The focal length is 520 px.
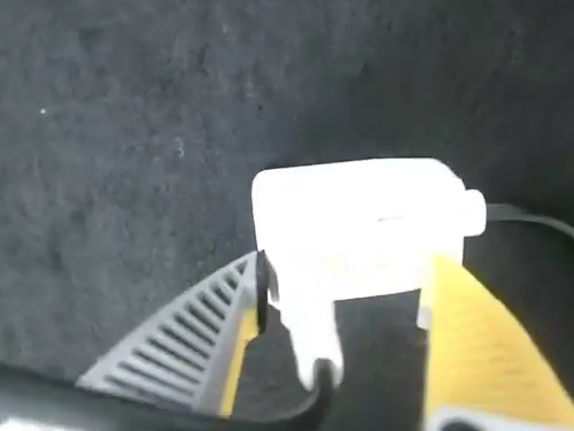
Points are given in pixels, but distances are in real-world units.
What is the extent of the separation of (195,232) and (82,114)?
40mm

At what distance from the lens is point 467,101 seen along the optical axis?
123mm

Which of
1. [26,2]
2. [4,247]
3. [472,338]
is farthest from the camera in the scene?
[4,247]

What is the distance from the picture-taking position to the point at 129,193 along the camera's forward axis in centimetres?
13.2

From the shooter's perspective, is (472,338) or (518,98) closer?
(472,338)

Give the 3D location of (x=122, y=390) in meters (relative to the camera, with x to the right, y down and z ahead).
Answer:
(-0.026, 0.028, 0.085)

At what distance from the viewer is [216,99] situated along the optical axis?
0.404ft

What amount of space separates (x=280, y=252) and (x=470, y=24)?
0.068 metres

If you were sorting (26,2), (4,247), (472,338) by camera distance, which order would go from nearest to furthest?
(472,338) → (26,2) → (4,247)

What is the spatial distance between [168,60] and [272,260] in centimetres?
5.3

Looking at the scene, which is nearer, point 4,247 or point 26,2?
point 26,2

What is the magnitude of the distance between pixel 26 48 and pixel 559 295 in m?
0.149

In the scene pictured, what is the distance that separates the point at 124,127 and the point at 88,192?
0.020 m

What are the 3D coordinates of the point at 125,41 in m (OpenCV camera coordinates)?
(-0.037, -0.040, 0.118)

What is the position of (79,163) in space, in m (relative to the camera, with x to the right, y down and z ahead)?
(-0.051, -0.013, 0.129)

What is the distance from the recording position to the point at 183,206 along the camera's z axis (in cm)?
13.3

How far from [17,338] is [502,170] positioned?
0.137 m

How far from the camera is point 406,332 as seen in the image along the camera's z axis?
0.485 ft

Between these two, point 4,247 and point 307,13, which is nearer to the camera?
point 307,13

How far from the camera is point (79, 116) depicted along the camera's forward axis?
125 millimetres

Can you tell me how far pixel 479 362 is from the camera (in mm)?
90

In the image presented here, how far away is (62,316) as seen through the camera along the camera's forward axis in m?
0.146

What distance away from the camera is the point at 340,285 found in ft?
0.411
